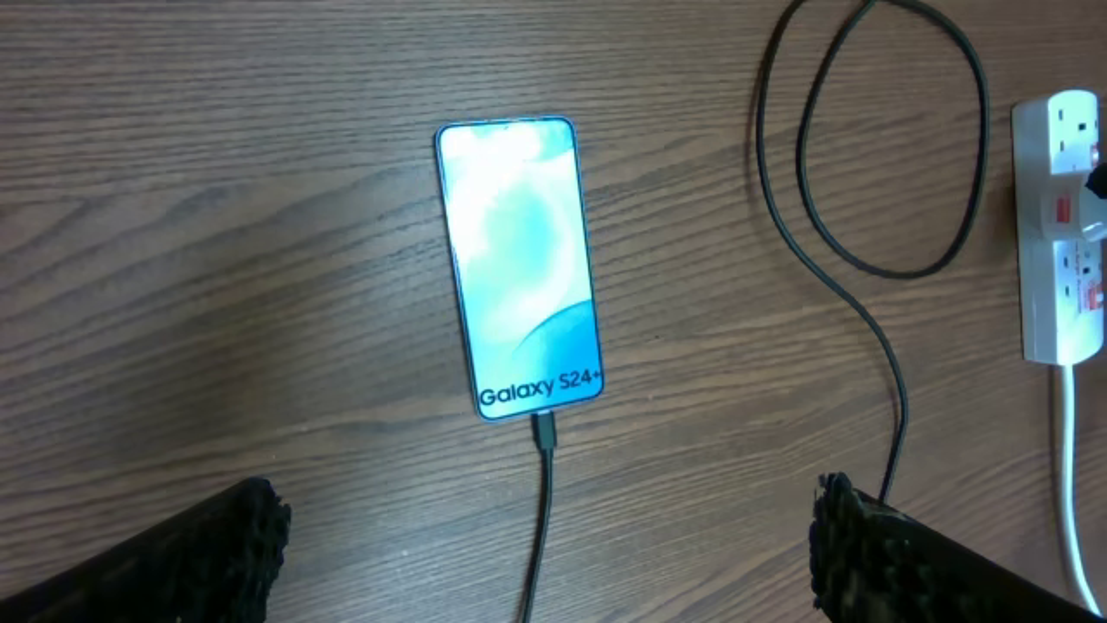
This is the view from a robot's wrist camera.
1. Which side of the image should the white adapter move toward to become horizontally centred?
Left
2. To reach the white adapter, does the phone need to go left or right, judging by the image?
Right
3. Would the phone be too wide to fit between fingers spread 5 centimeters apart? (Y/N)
Y
